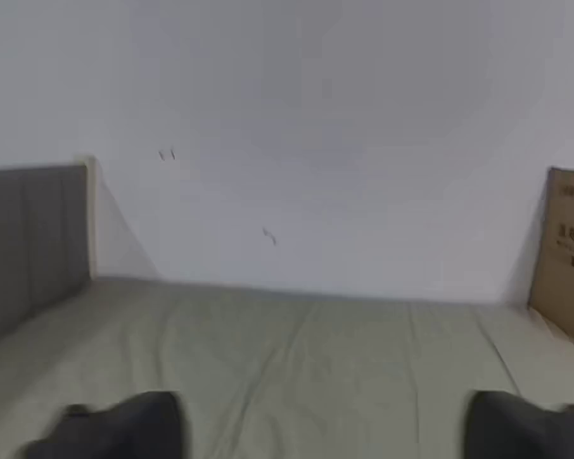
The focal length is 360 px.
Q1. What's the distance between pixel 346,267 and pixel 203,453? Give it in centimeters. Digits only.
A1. 75.8

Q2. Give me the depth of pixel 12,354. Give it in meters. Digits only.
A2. 0.567

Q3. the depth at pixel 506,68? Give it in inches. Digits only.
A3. 38.0

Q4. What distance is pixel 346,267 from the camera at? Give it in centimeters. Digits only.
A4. 108.7

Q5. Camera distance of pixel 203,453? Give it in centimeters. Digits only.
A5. 41.4

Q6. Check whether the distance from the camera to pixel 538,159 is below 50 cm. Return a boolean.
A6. False

